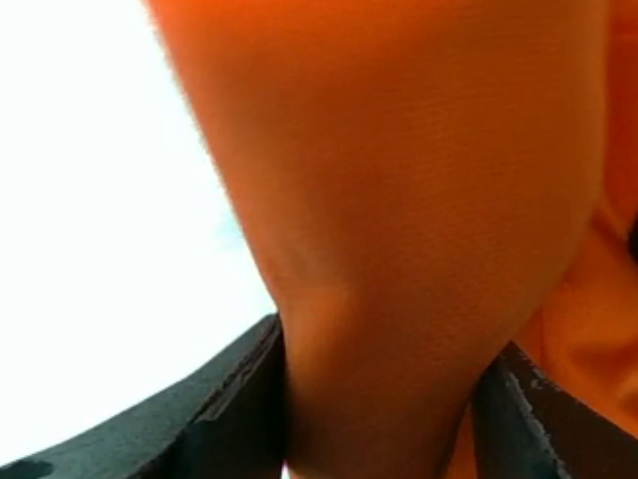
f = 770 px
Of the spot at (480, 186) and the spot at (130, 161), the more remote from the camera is the spot at (130, 161).
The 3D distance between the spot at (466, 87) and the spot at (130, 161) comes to 84 millimeters.
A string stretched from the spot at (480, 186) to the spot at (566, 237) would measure 20 millimeters.
